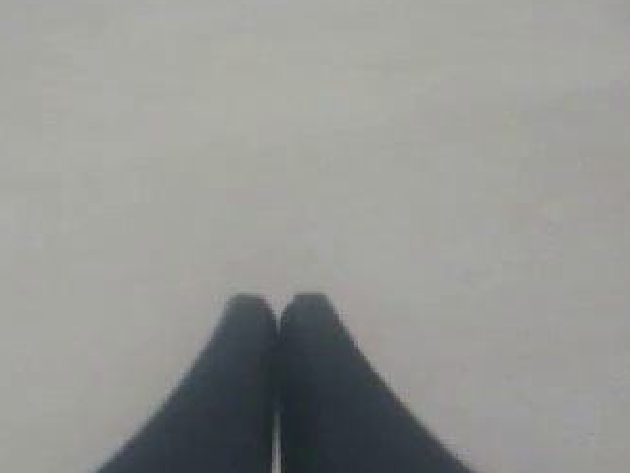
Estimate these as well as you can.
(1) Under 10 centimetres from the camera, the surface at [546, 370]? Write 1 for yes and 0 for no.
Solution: 0
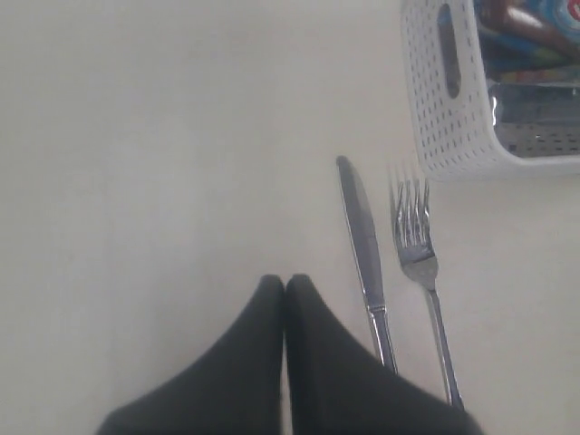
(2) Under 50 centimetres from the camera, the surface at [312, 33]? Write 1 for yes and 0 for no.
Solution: 1
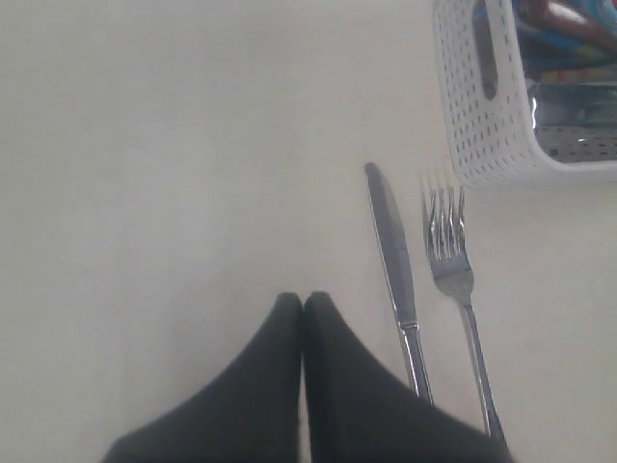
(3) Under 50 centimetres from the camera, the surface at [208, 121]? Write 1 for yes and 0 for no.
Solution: 1
